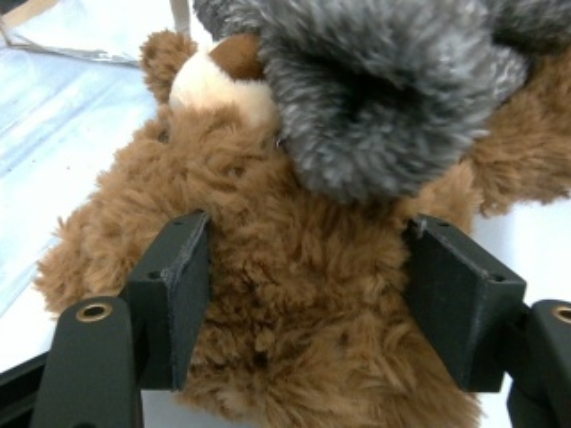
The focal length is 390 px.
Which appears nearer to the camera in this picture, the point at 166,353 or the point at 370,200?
the point at 166,353

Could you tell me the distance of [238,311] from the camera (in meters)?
0.095

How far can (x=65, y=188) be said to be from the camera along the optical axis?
237 millimetres

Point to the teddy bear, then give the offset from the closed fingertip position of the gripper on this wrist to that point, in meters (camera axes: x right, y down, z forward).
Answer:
[311,355], offset (0.001, 0.026, -0.022)

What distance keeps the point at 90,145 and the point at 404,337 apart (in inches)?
9.77

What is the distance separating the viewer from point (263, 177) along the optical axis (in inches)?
3.82

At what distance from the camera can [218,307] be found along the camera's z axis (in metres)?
0.096

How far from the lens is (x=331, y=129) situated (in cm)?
10.3

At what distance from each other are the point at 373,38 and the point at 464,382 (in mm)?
75

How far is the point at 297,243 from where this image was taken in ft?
0.357

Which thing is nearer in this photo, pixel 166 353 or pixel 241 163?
pixel 166 353

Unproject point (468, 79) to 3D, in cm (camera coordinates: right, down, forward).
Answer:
(4.1, -3.0, 8.7)

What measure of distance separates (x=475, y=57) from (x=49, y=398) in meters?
0.101

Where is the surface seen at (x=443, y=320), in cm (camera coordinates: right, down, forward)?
(3.3, 2.2, 8.1)

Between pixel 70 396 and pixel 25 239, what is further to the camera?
pixel 25 239

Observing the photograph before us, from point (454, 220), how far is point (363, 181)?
0.027 metres

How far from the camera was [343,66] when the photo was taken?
0.100 m

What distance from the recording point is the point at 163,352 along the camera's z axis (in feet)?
0.223
